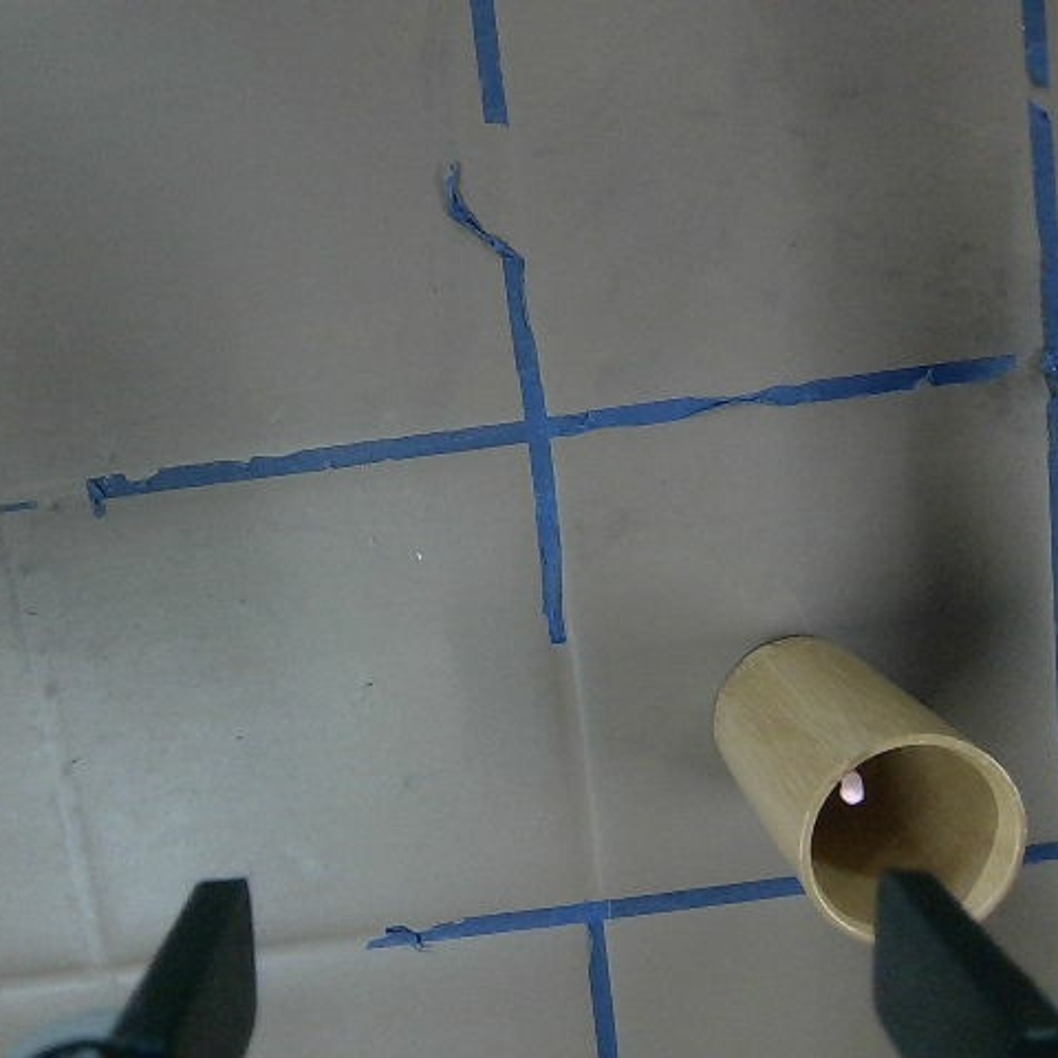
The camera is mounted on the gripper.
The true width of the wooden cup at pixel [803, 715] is 8.2 centimetres.
